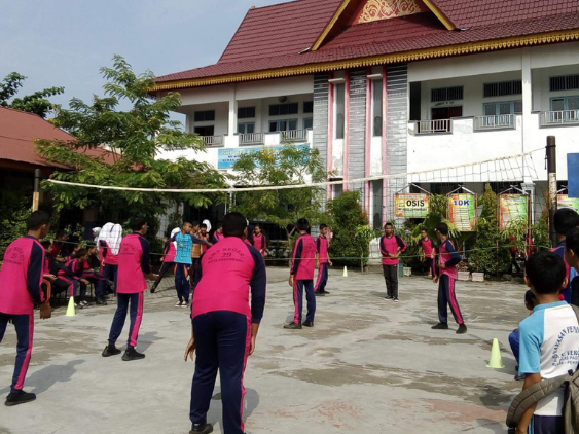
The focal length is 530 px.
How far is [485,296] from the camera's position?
39.3ft

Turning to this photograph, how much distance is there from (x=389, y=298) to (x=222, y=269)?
26.3ft

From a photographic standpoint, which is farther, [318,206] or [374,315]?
[318,206]

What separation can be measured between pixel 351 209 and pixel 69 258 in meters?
10.1

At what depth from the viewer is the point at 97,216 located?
1650 cm

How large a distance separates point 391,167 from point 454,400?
1494 centimetres

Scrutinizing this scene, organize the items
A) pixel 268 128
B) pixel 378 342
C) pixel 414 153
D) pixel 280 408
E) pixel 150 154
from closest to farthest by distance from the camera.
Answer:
pixel 280 408
pixel 378 342
pixel 150 154
pixel 414 153
pixel 268 128

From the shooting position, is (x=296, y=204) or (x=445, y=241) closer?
(x=445, y=241)

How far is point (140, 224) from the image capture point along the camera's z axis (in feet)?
21.9

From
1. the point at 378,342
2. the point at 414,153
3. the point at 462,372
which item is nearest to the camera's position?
the point at 462,372

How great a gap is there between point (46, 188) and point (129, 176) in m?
2.14

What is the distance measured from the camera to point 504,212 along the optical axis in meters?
15.6

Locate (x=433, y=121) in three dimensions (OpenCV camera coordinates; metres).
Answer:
(5.13, -3.39, 18.90)

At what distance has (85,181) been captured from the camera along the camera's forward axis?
14.7 metres

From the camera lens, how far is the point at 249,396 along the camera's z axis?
474 centimetres

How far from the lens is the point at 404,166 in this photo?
61.6 ft

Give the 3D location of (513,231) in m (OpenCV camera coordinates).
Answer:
(6.38, 0.42, 15.03)

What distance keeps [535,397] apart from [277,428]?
2.05 m

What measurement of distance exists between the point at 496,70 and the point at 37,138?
14.7 metres

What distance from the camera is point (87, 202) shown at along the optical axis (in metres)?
15.1

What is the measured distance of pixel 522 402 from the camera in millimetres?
2576

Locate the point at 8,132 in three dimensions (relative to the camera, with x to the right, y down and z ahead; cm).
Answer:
(-829, -251, 1600)

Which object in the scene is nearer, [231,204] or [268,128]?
[231,204]
